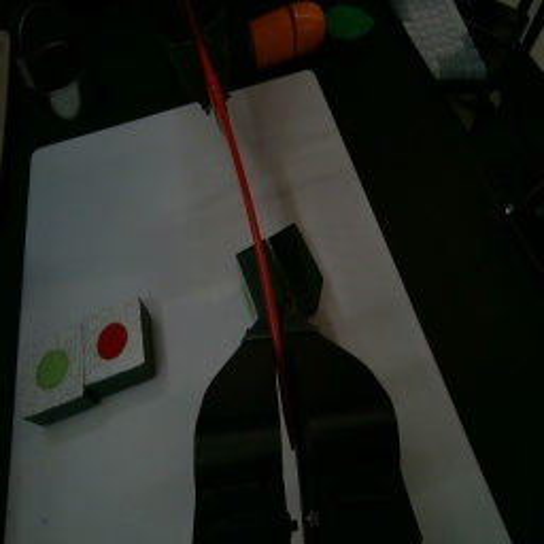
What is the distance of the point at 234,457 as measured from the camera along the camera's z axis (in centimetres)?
7.2

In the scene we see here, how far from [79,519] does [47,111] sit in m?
0.252

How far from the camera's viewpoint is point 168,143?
270 millimetres

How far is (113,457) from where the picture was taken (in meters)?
0.187

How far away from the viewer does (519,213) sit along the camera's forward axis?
0.749 ft

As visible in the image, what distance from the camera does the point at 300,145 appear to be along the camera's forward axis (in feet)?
0.863

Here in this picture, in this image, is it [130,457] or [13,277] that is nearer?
[130,457]

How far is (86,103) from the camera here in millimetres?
282

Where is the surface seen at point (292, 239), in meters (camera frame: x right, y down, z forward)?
(0.012, -0.017, 0.192)

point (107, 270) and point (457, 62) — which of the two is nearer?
point (107, 270)

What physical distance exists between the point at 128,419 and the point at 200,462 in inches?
5.70

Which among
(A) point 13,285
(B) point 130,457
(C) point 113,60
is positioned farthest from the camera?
(C) point 113,60

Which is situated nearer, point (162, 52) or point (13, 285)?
point (13, 285)

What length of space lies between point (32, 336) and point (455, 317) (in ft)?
0.908

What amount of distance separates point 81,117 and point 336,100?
0.731 feet

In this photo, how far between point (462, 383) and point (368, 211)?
10.4 centimetres

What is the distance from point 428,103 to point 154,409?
0.903ft

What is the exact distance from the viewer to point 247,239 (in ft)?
0.770

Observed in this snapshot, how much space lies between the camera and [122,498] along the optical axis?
18.0cm

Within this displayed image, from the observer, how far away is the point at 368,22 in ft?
0.969

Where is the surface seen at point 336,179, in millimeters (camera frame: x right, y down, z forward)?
(49, -56, 250)

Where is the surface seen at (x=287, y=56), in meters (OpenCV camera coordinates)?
(0.014, -0.148, 0.291)

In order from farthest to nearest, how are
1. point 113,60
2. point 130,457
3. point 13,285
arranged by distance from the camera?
1. point 113,60
2. point 13,285
3. point 130,457
